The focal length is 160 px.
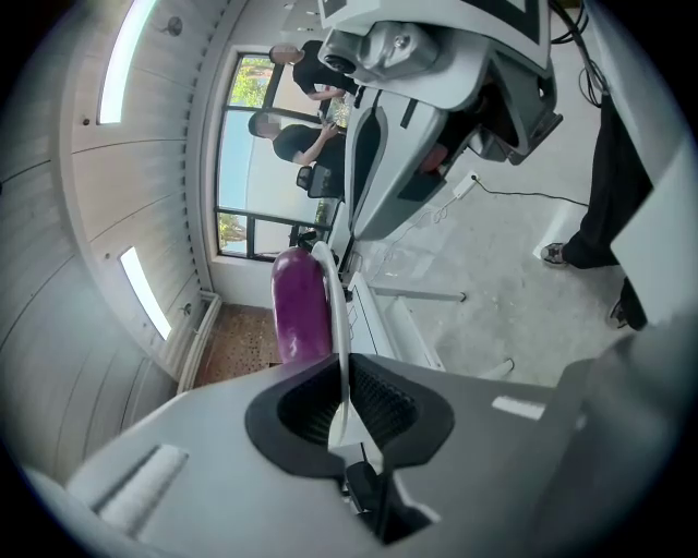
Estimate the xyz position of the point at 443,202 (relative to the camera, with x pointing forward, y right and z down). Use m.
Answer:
(1.138, 0.778, -0.602)

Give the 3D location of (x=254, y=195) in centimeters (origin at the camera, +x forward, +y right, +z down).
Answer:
(227.5, -146.5, -130.8)

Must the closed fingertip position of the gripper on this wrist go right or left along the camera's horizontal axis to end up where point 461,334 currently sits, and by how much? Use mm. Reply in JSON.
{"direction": "right", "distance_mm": 720}

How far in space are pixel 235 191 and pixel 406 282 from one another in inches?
111.12

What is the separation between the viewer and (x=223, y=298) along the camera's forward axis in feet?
10.085

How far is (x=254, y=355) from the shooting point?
8.390 feet

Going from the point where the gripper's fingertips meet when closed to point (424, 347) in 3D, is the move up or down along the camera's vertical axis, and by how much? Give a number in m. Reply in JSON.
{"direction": "down", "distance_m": 0.196}

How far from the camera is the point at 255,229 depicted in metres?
2.643

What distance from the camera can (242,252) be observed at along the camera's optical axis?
9.381 ft

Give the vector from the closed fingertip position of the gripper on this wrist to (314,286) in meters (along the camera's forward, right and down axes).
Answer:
(0.018, -0.033, -0.046)

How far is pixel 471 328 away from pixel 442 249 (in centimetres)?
61.1

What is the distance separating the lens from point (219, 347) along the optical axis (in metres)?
2.401

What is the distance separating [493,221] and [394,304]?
0.797 metres

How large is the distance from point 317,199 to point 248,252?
1634mm

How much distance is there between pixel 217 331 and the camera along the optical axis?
2605mm

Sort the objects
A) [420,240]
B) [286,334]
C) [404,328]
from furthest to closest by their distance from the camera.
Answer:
1. [420,240]
2. [404,328]
3. [286,334]

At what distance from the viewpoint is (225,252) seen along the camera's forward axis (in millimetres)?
2748

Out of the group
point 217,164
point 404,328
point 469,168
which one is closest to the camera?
point 404,328

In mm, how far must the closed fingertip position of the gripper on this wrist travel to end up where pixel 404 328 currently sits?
583

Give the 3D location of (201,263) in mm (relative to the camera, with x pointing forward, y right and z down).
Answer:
(2361, -2579, -247)

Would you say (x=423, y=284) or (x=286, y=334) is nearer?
(x=286, y=334)

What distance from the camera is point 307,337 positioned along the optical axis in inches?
4.73

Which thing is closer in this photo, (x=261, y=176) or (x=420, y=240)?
(x=420, y=240)

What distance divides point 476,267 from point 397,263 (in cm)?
84.8

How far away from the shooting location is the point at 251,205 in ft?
7.735

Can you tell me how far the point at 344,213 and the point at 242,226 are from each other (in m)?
1.801

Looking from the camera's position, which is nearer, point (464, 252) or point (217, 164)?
point (464, 252)
